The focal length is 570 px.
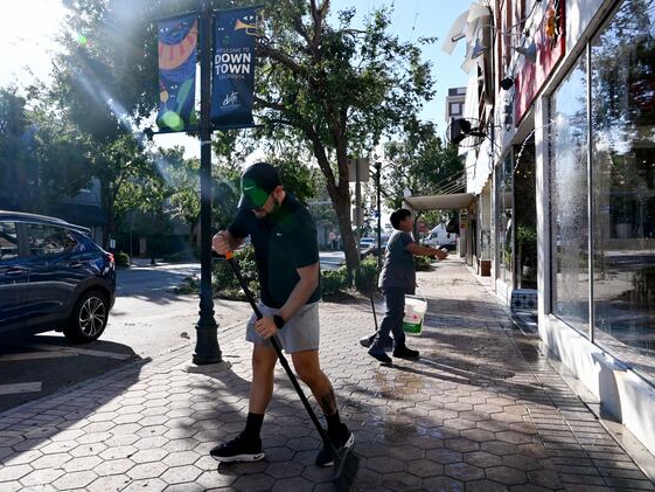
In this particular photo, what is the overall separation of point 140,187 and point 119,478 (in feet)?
136

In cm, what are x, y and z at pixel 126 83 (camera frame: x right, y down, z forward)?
(-419, -339, 1192)

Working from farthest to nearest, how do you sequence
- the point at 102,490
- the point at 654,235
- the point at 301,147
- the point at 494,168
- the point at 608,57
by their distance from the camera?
the point at 301,147
the point at 494,168
the point at 608,57
the point at 654,235
the point at 102,490

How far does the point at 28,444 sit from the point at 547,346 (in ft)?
19.0

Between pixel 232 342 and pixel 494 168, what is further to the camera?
pixel 494 168

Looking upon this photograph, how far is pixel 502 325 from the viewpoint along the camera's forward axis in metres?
9.15

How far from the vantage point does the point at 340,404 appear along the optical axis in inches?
188

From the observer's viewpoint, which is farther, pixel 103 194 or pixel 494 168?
pixel 103 194

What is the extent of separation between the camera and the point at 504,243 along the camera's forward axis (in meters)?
12.4

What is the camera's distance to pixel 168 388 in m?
5.33

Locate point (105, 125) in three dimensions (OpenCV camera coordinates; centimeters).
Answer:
(-483, -262, 1244)

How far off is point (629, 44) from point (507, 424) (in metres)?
3.20

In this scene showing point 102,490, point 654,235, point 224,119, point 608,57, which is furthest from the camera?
point 224,119

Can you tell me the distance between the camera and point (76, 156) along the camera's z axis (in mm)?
30624

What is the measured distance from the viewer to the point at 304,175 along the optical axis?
18.1 metres

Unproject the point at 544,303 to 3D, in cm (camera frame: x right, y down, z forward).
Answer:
(285, 75, 742)

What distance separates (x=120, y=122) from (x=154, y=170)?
21991mm

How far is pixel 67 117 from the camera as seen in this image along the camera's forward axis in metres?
12.6

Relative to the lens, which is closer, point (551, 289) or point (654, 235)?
point (654, 235)

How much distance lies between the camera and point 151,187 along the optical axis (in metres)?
41.1

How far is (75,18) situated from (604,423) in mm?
11971

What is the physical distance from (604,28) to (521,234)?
20.3ft

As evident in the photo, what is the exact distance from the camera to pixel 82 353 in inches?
275
